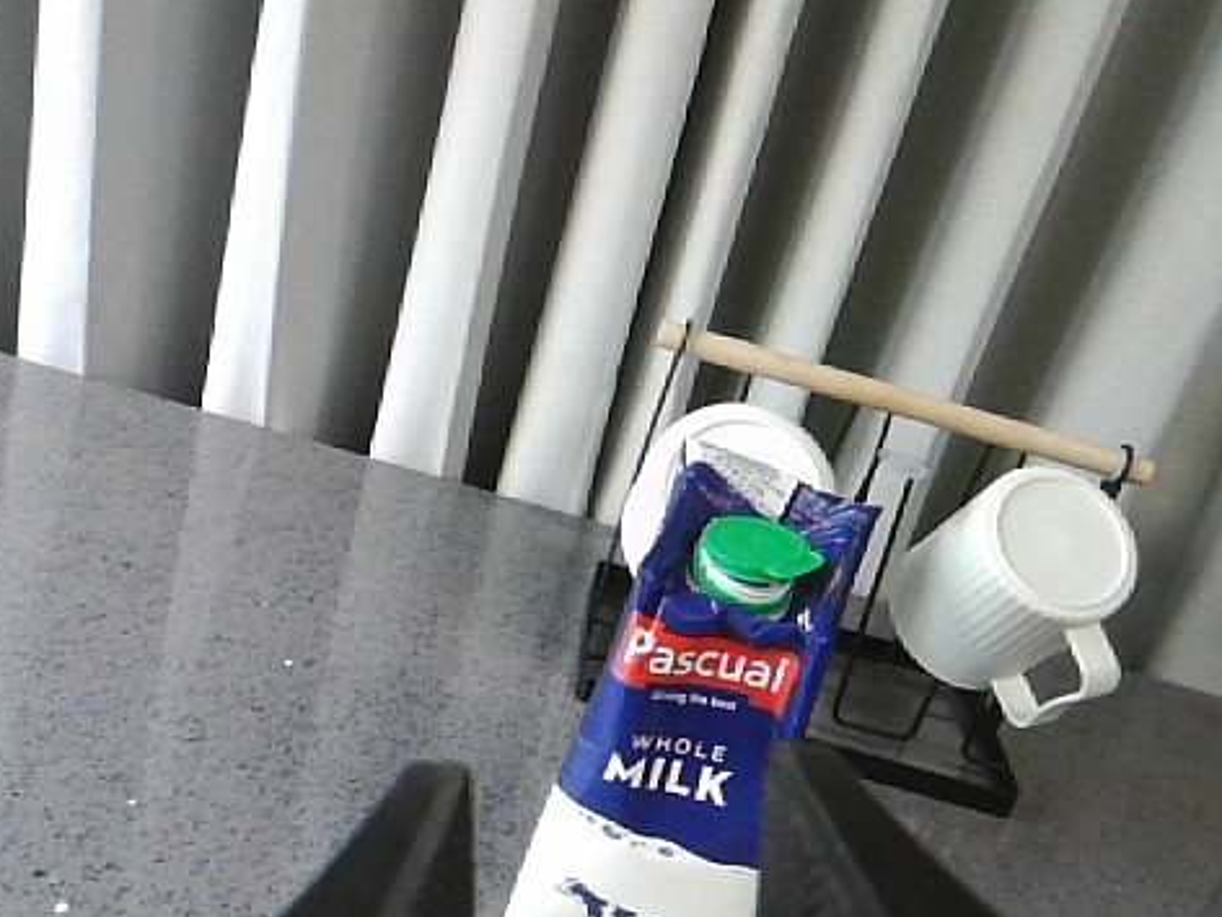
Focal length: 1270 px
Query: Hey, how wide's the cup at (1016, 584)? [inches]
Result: 4.5
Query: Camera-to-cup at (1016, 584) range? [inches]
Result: 21.9
